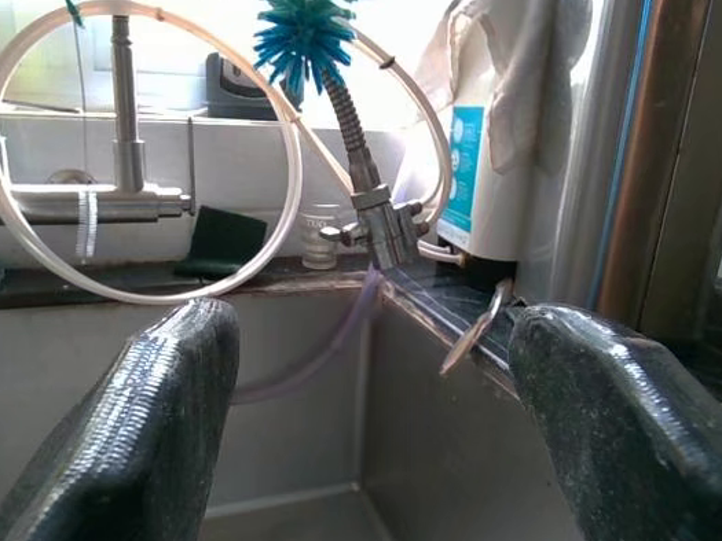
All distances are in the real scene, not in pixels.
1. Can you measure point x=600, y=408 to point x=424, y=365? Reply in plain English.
The 3D distance between point x=600, y=408 and point x=424, y=365 comes to 34.3 cm.
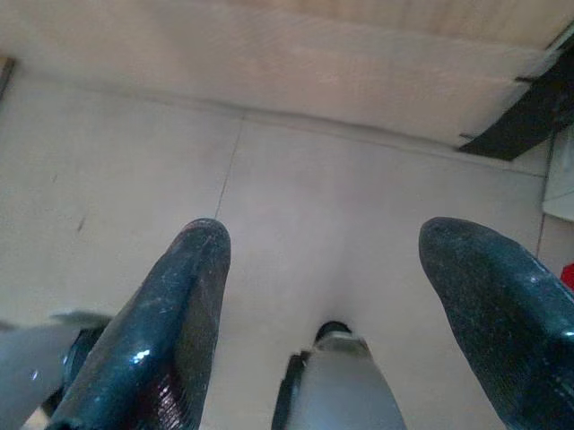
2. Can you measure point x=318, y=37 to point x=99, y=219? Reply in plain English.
The 3D distance between point x=318, y=37 and point x=99, y=219 comes to 55.9 cm.
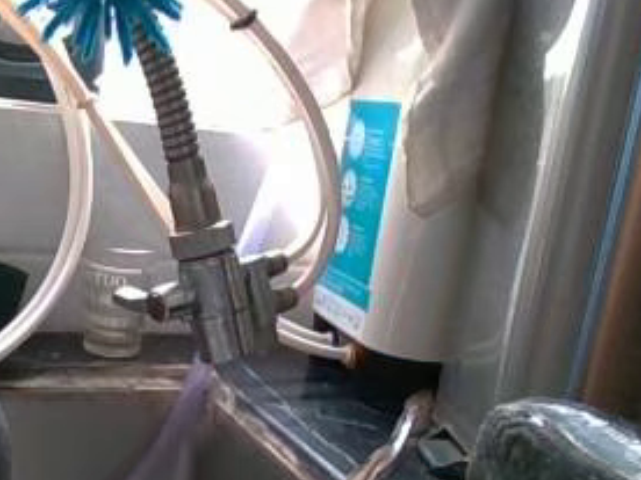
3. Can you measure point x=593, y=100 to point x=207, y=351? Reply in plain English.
The 3D distance between point x=593, y=100 and point x=207, y=351 comes to 16.8 cm.
